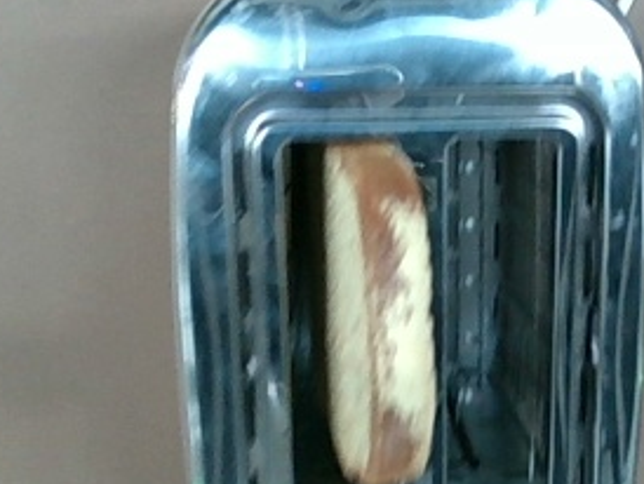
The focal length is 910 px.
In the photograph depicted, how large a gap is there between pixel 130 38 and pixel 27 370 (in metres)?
0.18

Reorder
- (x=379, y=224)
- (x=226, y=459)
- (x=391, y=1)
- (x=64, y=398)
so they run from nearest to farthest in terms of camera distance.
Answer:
(x=379, y=224)
(x=391, y=1)
(x=226, y=459)
(x=64, y=398)

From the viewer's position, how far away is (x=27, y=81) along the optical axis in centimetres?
45.6

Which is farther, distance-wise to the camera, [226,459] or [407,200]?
[226,459]

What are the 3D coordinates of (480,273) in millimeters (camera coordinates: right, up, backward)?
(58, -11, -326)

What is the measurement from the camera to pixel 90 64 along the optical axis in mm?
454

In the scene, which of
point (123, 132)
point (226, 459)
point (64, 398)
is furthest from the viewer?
point (64, 398)

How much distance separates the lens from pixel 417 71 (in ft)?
0.92

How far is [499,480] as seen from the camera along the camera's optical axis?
0.32m

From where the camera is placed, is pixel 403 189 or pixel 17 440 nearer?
pixel 403 189

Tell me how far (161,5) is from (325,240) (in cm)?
20.5

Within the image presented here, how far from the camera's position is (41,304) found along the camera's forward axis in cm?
48.2

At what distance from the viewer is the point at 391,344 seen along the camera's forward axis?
0.25m

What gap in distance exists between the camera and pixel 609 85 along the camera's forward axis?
282mm

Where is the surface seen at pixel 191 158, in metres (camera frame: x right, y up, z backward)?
(-0.040, 0.026, -0.287)

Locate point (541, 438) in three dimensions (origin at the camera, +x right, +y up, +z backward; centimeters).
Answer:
(7.8, -6.9, -31.8)

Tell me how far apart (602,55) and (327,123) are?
9.0 cm

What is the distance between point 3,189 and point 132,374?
114mm

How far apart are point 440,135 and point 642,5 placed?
0.23 meters

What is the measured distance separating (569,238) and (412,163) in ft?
0.20

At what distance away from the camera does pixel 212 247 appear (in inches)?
11.48

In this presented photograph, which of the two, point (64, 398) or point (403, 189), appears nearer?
point (403, 189)

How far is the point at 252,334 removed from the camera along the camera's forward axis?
0.978ft
